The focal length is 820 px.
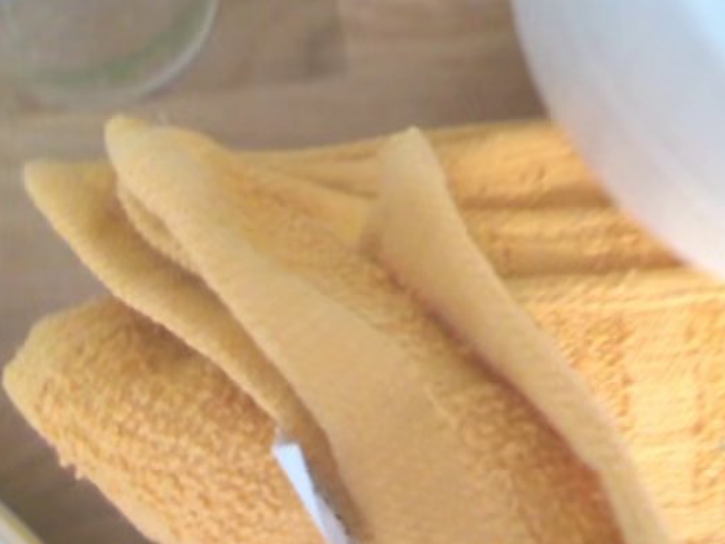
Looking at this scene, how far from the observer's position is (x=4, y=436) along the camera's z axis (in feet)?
0.588

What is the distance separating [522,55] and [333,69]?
0.046m

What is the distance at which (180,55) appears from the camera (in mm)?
189

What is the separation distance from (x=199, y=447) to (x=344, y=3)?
0.352 feet

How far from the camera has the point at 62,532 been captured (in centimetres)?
17.8

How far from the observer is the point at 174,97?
0.188m

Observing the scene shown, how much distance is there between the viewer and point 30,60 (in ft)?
0.605

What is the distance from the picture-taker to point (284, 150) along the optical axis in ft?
0.619

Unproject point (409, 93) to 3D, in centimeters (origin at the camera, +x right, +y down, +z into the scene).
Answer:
(1.1, -4.2, 19.3)

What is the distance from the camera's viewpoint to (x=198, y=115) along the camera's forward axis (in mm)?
189

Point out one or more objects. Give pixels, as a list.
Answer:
- big white bowl (705, 95)
- yellow cloth (389, 395)

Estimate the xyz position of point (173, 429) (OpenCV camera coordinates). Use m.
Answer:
(-0.035, 0.029, 0.152)

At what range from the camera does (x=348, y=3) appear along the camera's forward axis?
0.194m

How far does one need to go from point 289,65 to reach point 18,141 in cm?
6.2

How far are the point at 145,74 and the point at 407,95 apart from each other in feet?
0.196
